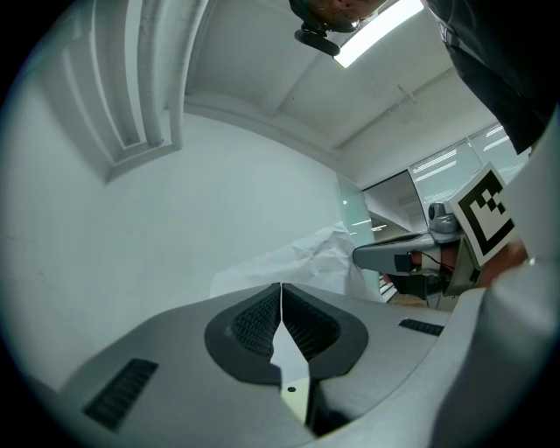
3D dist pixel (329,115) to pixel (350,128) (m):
0.55
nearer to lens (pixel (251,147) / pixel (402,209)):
pixel (251,147)
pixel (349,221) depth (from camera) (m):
1.73
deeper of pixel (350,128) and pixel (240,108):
pixel (350,128)
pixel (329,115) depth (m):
2.00
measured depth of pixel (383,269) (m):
0.13
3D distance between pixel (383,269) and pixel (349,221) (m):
1.81
